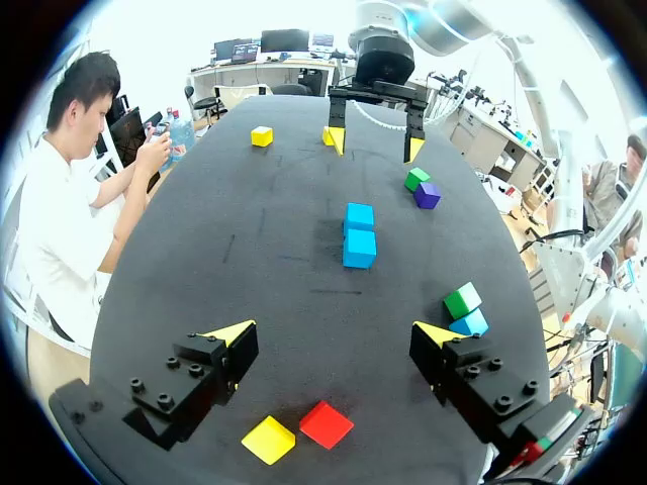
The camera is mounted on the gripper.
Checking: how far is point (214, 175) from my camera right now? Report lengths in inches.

11.8

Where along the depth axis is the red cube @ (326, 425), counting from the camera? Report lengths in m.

0.119

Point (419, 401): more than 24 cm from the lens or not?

Nope.

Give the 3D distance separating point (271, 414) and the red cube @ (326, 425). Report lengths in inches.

2.1

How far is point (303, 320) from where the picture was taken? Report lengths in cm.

19.7

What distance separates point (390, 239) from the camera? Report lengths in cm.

27.1

